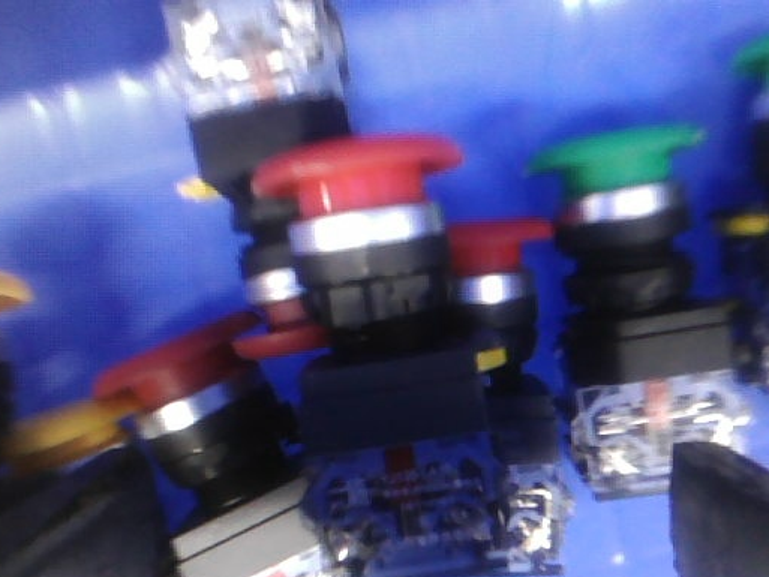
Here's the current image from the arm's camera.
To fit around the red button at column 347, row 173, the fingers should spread 13 mm.
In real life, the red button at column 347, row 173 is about 38 mm long.
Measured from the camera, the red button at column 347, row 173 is 127 mm away.
